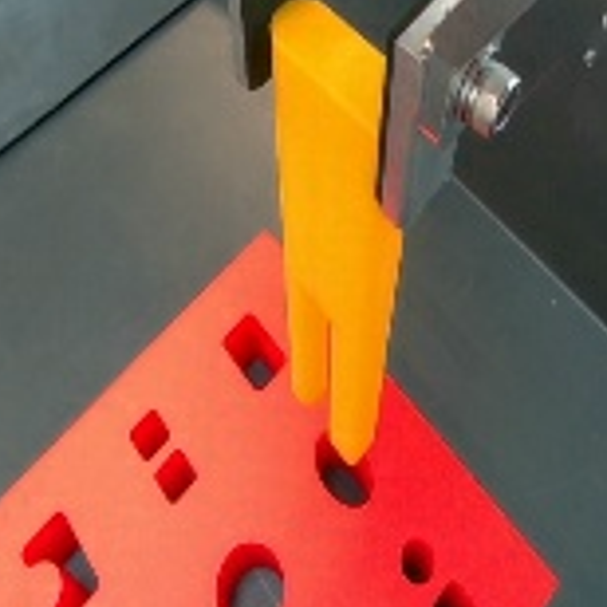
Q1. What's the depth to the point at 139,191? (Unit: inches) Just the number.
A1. 19.1

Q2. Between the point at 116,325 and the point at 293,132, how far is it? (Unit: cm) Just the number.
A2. 31.7

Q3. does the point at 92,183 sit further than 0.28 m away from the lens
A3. Yes.

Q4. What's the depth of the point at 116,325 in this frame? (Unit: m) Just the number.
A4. 0.443

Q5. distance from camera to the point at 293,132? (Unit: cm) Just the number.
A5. 15.8

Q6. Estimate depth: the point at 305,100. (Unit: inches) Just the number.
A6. 5.8

